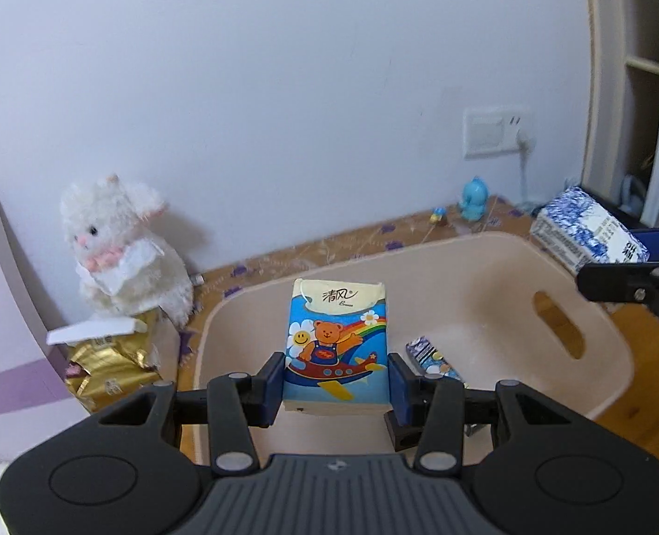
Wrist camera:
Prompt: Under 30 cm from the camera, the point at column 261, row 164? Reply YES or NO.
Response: NO

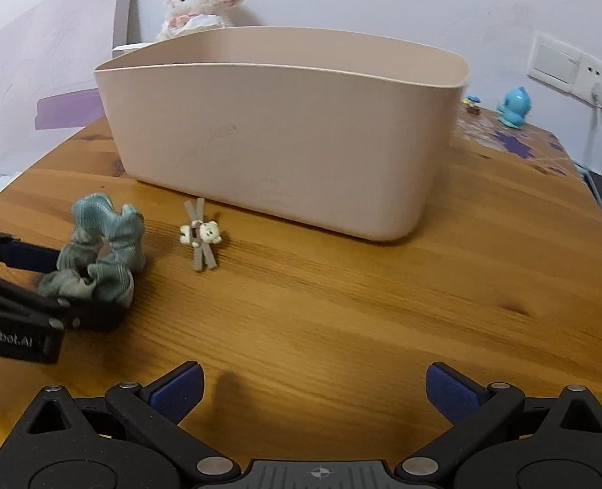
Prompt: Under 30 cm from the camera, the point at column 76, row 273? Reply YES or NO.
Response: YES

